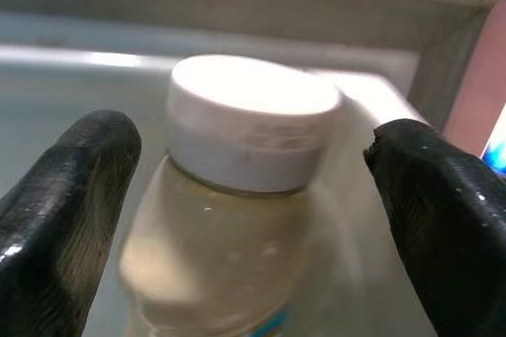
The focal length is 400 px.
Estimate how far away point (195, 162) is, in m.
0.09
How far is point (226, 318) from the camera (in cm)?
9.3
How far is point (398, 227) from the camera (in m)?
0.09
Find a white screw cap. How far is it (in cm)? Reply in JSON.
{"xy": [250, 120], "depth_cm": 8.3}
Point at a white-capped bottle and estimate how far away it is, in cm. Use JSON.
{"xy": [214, 250], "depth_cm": 9.3}
